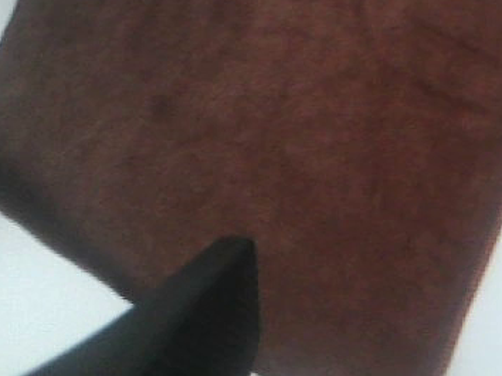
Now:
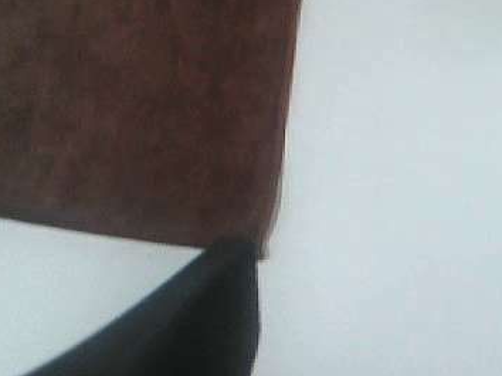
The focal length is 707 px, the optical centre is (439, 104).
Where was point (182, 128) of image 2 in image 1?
[363, 275]
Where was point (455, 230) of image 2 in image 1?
out of view
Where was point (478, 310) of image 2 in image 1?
out of view
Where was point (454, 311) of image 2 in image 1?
out of view
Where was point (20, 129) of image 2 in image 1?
[189, 209]
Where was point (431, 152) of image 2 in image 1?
out of view
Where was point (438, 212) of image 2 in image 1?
out of view
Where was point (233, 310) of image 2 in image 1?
on the gripper
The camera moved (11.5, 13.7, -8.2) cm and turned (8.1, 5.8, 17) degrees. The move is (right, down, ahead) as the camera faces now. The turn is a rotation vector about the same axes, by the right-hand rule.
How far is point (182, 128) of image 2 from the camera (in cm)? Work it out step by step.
In image 1: (363, 275)
Lens distortion: small
Corrected for the turn = (363, 275) rotated by (-8.1, -5.8, -17) degrees = (357, 414)
Parallax in y = 414 - 128 = 286 px
Pixels from centre = 414 - 104 = 310 px
Depth = (focal length * move down - pixels from centre * move ahead) / parallax = (707 * 13.7 - 310 * (-8.2)) / 286 = (9685.9 - (-2542)) / 286 = 12227.9 / 286 = 42.8 cm
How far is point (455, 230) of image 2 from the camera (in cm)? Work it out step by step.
In image 1: out of view, so can't triangulate
Depth by eye: about 39.9 cm
